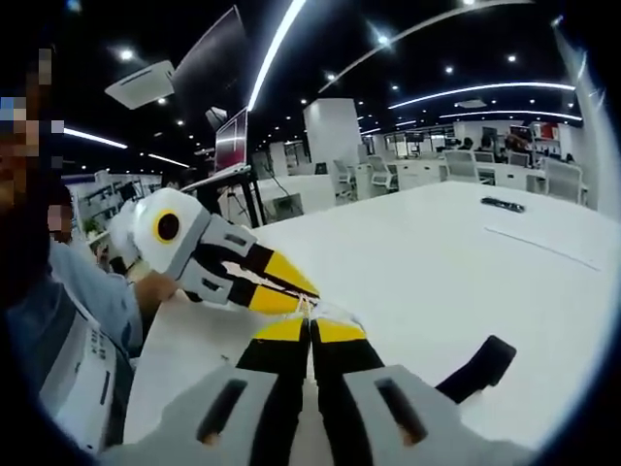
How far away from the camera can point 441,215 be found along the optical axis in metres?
0.511

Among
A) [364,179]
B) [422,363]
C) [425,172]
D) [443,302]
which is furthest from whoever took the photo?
[364,179]

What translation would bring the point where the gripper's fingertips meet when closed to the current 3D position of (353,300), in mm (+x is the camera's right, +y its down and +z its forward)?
(50, 39, 141)

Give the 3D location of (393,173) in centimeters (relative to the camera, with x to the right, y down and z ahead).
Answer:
(138.9, -97.4, 309.8)

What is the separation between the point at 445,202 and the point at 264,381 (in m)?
0.761

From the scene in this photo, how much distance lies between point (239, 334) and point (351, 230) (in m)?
0.372

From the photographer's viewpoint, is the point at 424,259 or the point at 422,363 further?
the point at 424,259

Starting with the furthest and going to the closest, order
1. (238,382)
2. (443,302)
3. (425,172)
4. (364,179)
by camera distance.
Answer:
(364,179) → (425,172) → (443,302) → (238,382)

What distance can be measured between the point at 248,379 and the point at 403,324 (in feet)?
0.659

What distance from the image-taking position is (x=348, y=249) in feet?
1.392

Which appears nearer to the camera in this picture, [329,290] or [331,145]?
[329,290]

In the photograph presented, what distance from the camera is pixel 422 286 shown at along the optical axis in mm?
258

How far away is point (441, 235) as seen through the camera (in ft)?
1.294

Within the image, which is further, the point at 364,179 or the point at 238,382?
the point at 364,179

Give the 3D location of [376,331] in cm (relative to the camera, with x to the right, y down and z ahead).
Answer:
(7.7, 11.4, 20.6)

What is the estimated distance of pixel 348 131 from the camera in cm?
452.2

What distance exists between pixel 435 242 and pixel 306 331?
376 mm

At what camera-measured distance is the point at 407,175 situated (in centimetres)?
280.1

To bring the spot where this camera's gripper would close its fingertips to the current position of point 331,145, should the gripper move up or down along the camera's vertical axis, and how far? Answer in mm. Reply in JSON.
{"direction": "up", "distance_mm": 2100}

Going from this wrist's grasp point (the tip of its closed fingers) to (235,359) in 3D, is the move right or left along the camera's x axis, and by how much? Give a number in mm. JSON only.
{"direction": "left", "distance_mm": 96}

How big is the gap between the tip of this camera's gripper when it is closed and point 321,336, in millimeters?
30

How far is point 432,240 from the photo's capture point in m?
0.384

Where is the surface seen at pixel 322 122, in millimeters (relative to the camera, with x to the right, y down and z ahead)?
(310, -2584, 4356)

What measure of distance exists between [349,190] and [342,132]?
4.819ft

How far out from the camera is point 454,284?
23.9 cm

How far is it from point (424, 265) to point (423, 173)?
277.1 cm

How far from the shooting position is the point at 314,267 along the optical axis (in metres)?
0.376
